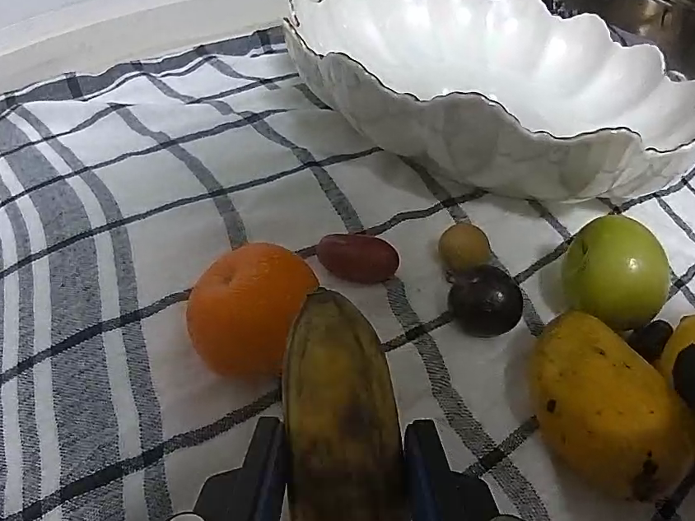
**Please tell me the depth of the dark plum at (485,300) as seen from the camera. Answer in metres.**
roughly 0.187 metres

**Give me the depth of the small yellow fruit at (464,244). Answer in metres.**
roughly 0.209 metres

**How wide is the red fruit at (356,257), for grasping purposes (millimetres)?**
roughly 21 millimetres

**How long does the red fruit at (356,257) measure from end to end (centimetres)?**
roughly 3.3 centimetres

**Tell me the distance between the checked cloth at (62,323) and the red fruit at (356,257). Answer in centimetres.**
roughly 12.6 centimetres

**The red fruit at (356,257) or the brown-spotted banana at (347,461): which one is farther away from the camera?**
the red fruit

